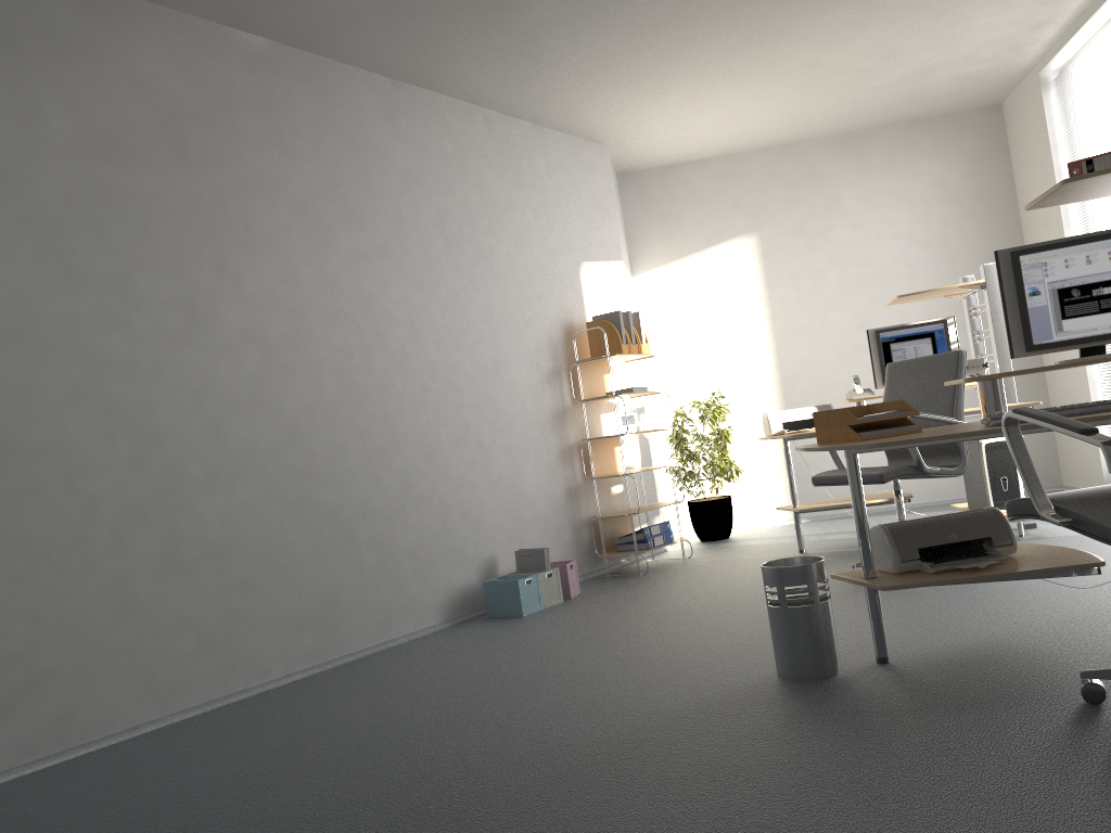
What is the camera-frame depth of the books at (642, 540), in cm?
625.6
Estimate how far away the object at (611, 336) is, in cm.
626.6
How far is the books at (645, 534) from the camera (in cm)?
626.4
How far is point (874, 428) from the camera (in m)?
3.298
